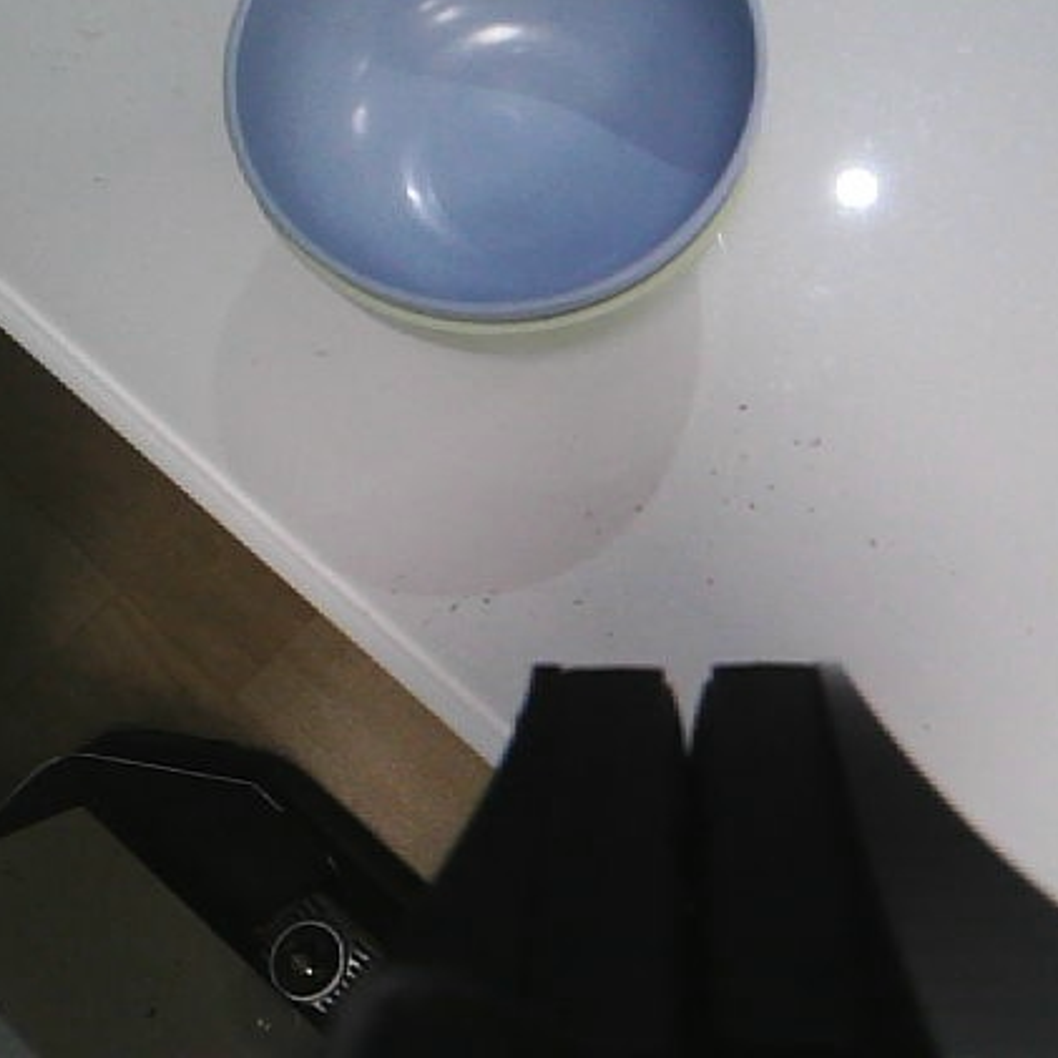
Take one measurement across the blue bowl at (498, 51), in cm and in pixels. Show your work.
Physical size ≈ 13.2 cm
Edge pixels: (227, 89), (760, 89)
Size in pixels = 760 − 227 = 533 px
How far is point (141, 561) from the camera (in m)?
1.07
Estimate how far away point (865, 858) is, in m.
0.08
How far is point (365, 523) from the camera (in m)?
0.34
